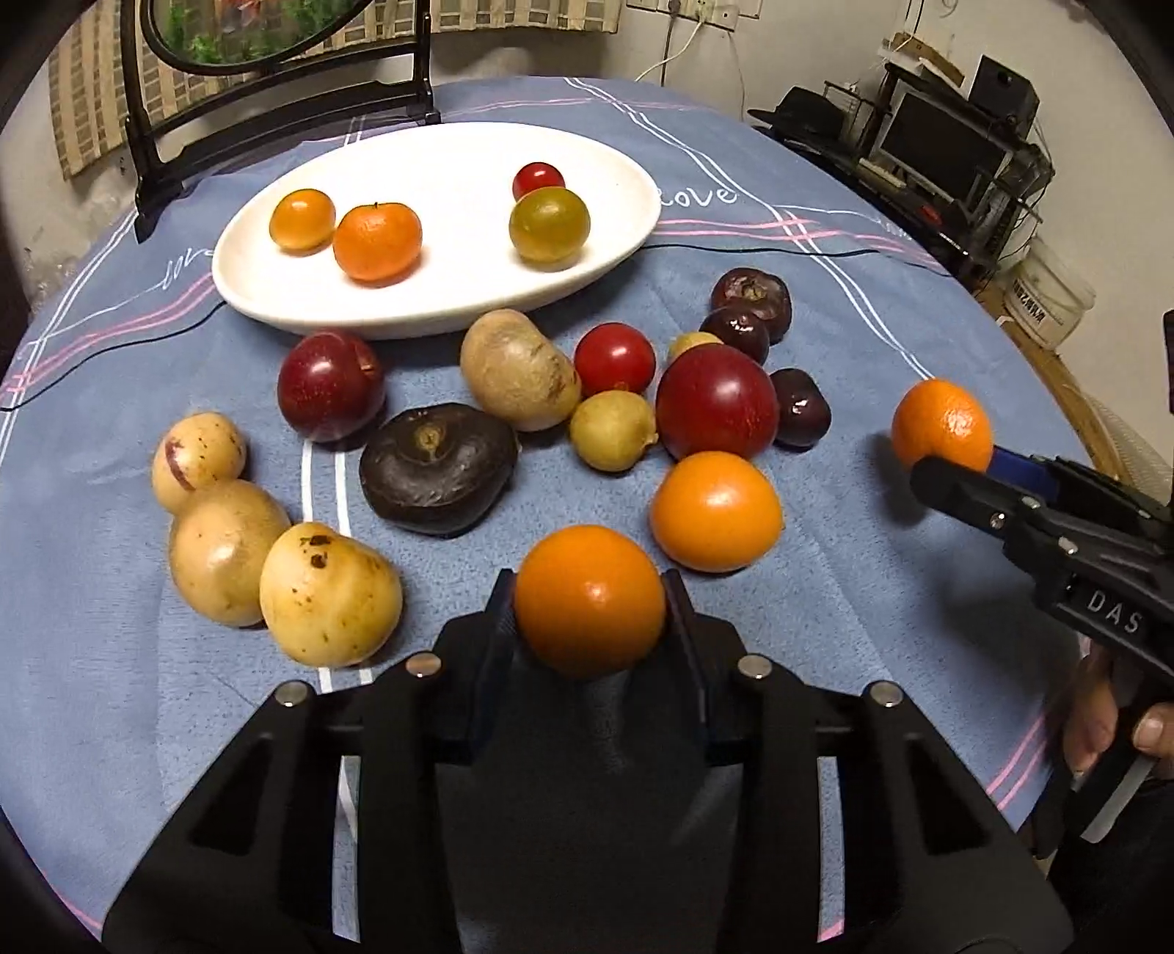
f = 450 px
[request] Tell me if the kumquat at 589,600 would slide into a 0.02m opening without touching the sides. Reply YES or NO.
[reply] NO
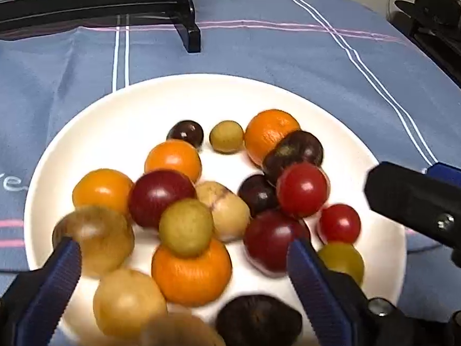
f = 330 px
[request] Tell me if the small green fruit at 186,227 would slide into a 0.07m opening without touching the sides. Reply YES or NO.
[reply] YES
